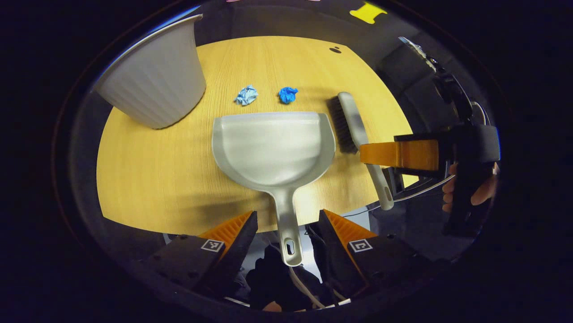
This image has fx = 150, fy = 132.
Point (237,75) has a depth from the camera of 0.25 m.
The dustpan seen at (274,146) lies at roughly 0.23 m from the camera.
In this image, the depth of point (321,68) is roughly 0.30 m.
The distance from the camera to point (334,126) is 0.26 m.
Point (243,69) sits 0.26 m from the camera.
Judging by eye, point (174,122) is 0.19 m from the camera.
